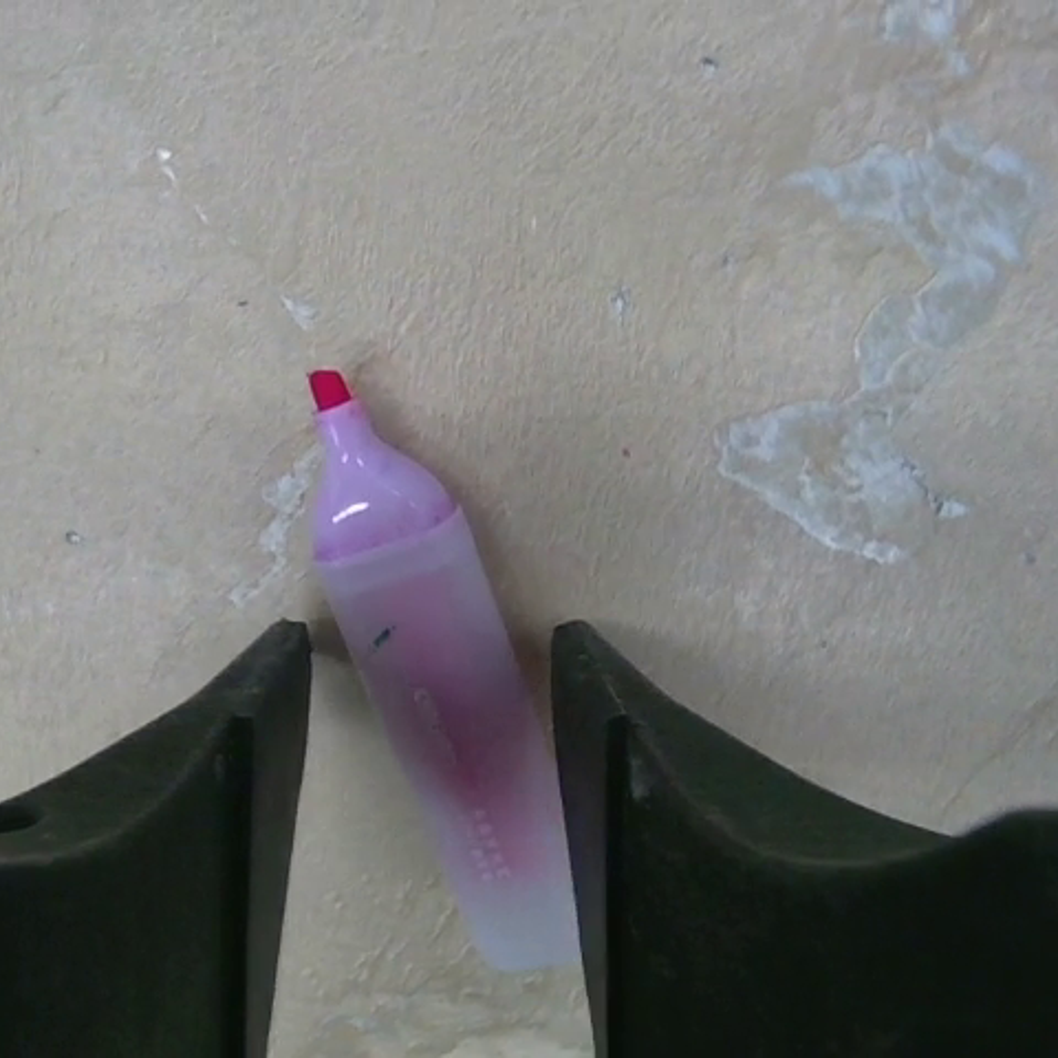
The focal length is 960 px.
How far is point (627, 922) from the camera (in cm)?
9.4
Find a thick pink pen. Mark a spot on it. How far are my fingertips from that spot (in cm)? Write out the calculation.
Where the fingertips would meet: at (430, 643), depth ≈ 15.0 cm
Thick pink pen: at (393, 541), depth ≈ 13.6 cm
Forward = object depth − fingertip depth = 13.6 − 15.0 = -1.4 cm
Right of the fingertips ≈ -0.5 cm
Down from the fingertips ≈ -1.6 cm
Total distance = √(forward² + right² + down²) = √((-1.4)² + (-0.5)² + (-1.6)²) = 2.2 cm
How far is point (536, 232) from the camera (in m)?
0.132
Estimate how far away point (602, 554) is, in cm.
14.6
